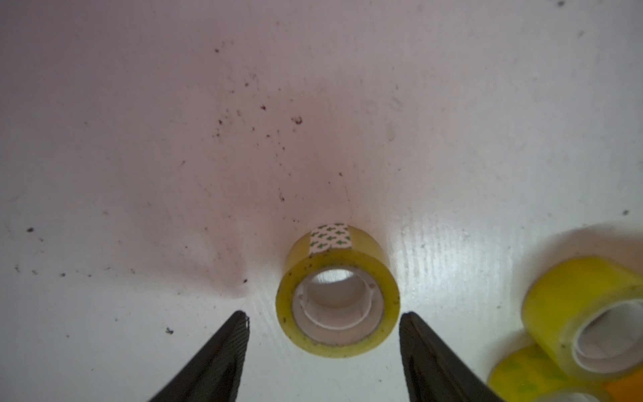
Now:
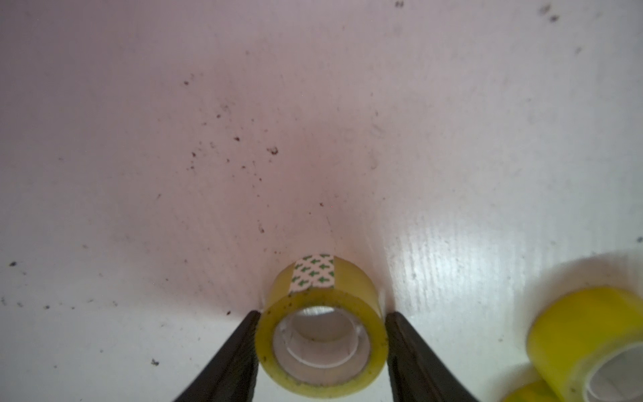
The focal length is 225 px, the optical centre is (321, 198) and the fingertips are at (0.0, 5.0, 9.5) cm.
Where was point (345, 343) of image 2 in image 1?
[358, 306]
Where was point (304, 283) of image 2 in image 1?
[323, 245]
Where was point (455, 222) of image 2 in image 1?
[463, 194]
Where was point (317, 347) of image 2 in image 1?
[330, 312]
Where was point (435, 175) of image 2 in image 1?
[448, 148]
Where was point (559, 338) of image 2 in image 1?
[552, 302]
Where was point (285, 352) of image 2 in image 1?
[303, 315]
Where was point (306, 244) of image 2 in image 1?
[323, 213]
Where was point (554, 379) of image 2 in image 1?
[546, 338]
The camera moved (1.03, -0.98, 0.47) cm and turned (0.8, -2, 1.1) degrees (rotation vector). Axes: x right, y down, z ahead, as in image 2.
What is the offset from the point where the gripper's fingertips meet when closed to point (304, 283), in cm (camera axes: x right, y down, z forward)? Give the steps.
Same point in image 1: (323, 245)
Lens distortion: small, but non-square pixels can throw off triangulation
Estimated depth ~ 7.7 cm
Right of the camera ~ -0.6 cm
Down from the camera ~ 2.7 cm
Offset = (right, down, depth) - fingertips = (-0.6, 2.7, 7.7) - (0.0, 5.0, 9.5) = (-0.6, -2.3, -1.8) cm
If I closed now, would that point be between the fingertips? no
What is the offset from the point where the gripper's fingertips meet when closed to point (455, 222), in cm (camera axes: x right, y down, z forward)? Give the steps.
Same point in image 1: (463, 194)
Lens distortion: small
Without the rotation = (463, 194) rotated by (-0.8, 2, -1.1) degrees = (474, 194)
Disparity in y = 194 - 222 = -28 px
Pixels from centre = 194 - 198 = -4 px
Depth = (focal length * move down - pixels from centre * move ahead) / disparity = (225 * (-0.98) - (-4) * 0.47) / (-28) = (-220.5 - (-1.88)) / (-28) = -218.62 / (-28) = 7.8 cm
Right of the camera = (x - centre x) * depth / focal length = (455 - 321) * 7.8 / 225 = 4.6 cm
Down from the camera = (y - centre y) * depth / focal length = (222 - 198) * 7.8 / 225 = 0.8 cm
Offset = (right, down, depth) - fingertips = (4.6, 0.8, 7.8) - (0.0, 5.0, 9.5) = (4.6, -4.2, -1.7) cm
If I closed now, would that point be between the fingertips? no
